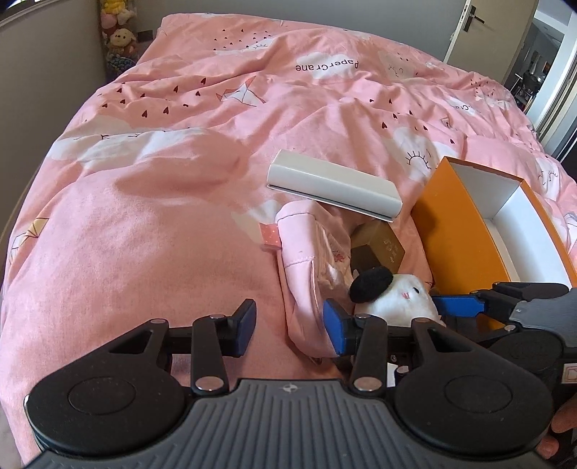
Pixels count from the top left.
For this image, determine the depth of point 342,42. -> 60.9 cm
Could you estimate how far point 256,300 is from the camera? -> 18.1 cm
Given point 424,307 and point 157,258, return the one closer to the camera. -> point 157,258
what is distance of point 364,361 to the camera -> 7.0 cm
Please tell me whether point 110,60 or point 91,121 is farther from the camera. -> point 110,60
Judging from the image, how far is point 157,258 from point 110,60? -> 200.3 cm
